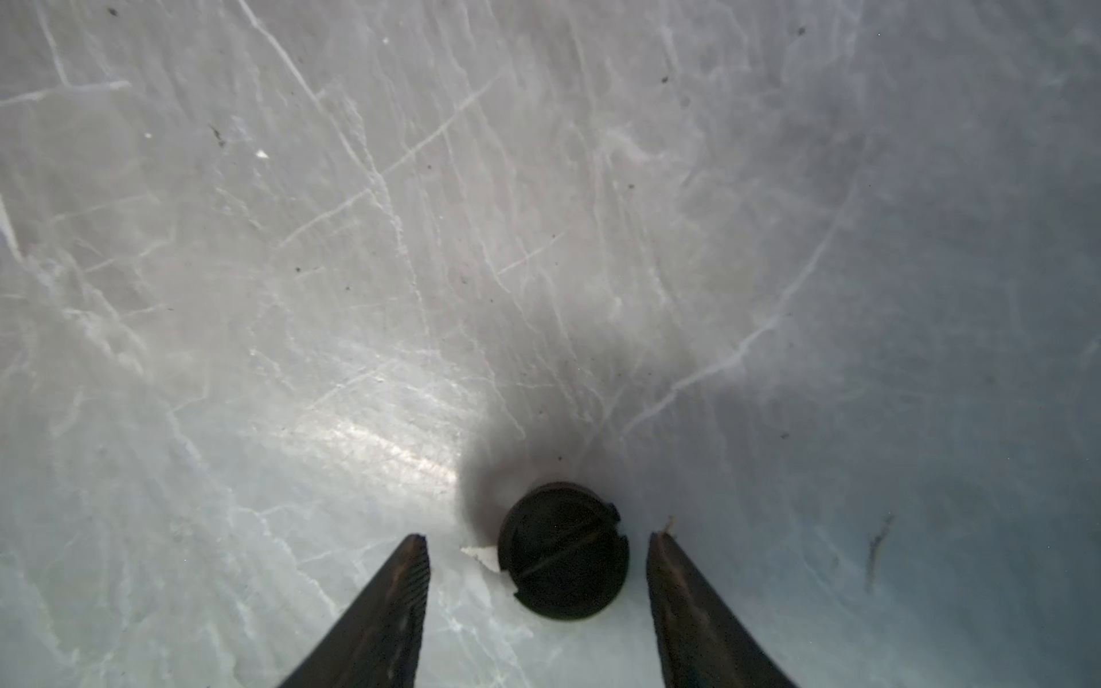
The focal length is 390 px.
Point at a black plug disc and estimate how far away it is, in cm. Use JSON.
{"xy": [559, 543], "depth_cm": 10.9}
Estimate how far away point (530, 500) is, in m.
0.110
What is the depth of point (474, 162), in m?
0.107
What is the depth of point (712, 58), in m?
0.100
